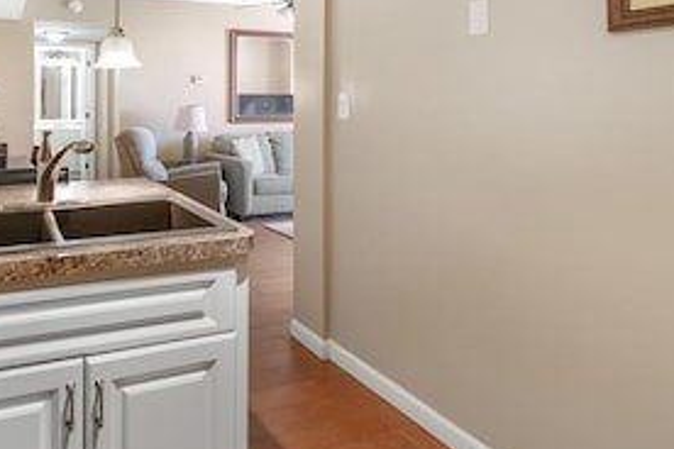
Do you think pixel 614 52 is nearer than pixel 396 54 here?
Yes

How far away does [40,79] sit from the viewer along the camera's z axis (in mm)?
6169

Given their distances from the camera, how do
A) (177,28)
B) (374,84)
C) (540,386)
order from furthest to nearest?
(177,28) > (374,84) > (540,386)

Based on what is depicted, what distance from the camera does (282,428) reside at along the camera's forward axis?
2.48m

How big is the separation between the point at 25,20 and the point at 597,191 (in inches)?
239

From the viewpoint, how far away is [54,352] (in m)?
1.26

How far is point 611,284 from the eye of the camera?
6.17 ft

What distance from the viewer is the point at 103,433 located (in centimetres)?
136

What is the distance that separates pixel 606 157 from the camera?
5.96 ft

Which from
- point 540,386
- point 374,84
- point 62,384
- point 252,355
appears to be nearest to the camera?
point 62,384

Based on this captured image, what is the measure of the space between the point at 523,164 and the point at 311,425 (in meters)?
1.34

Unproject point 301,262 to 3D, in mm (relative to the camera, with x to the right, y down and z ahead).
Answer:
(-235, 177, 3205)

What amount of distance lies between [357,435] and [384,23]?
1711mm

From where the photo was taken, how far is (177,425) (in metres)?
1.47

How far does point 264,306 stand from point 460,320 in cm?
166

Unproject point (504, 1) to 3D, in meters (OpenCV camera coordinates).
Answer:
(0.56, -0.79, 1.98)

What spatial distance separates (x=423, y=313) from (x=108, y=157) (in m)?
4.84

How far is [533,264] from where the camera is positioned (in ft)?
6.82

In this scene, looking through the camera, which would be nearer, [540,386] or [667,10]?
[667,10]

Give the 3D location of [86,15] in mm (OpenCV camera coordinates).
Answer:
(-2902, -2394, 5705)

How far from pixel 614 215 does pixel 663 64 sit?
1.46ft

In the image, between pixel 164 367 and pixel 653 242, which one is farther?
pixel 653 242

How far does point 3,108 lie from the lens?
224 inches
